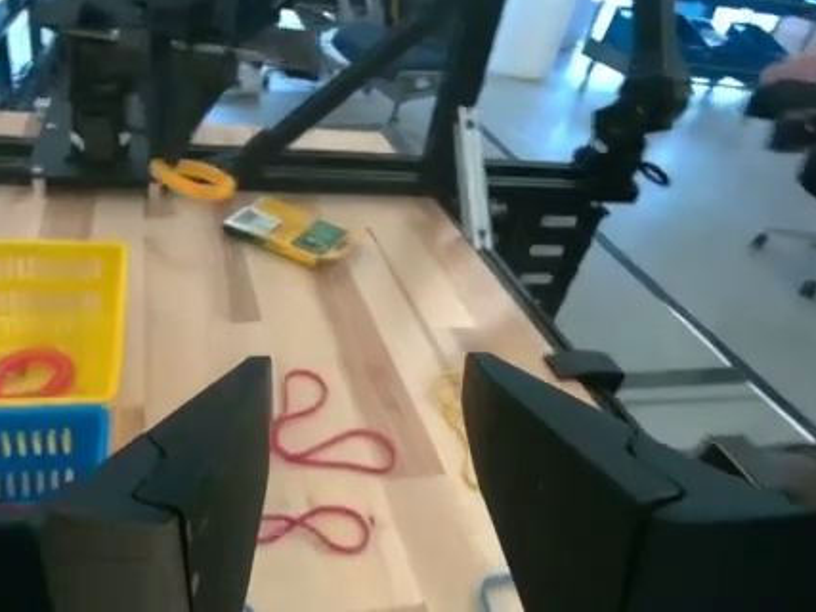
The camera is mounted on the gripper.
After flipping this image so left swaps with right, is the yellow basket seen at (20, 295) on the left or right?
Right.
Where would you grab the yellow basket seen at (20, 295), its right or left side, to pull it out toward the nearest side edge of the image?
Left.
